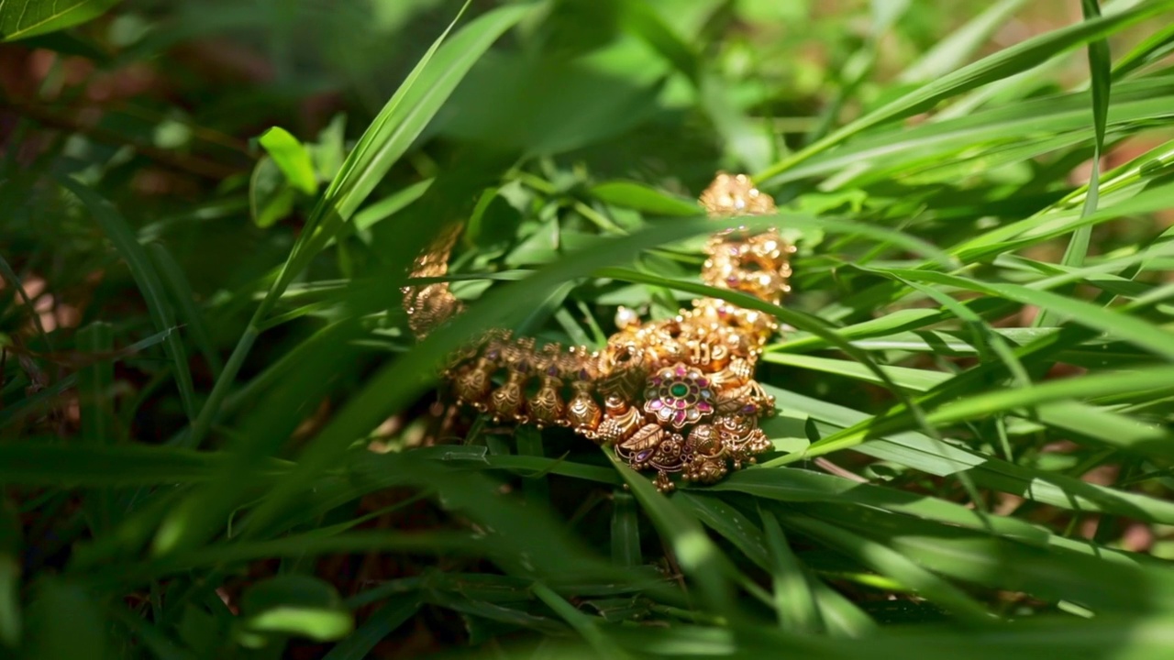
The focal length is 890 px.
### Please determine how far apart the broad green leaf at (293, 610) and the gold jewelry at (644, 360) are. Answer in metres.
Somewhere around 0.148 metres.

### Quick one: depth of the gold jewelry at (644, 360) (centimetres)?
I'd say 31.7 centimetres.

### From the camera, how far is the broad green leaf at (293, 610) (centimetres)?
About 21.4 centimetres.

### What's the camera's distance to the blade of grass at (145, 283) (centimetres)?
29.9 centimetres from the camera.

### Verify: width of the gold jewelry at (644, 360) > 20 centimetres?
no

